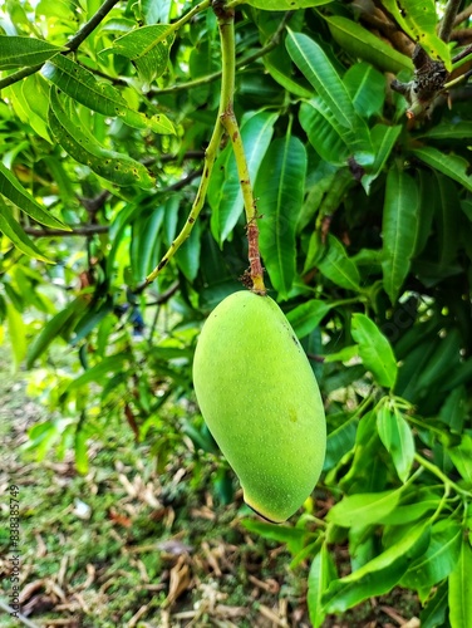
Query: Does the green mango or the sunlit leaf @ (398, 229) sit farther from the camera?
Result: The sunlit leaf.
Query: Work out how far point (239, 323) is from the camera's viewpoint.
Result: Approximately 48.9 cm.
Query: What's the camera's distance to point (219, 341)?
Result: Approximately 49.1 cm.
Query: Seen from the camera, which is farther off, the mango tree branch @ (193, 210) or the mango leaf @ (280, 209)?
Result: The mango leaf.
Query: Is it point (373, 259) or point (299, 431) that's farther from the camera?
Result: Point (373, 259).
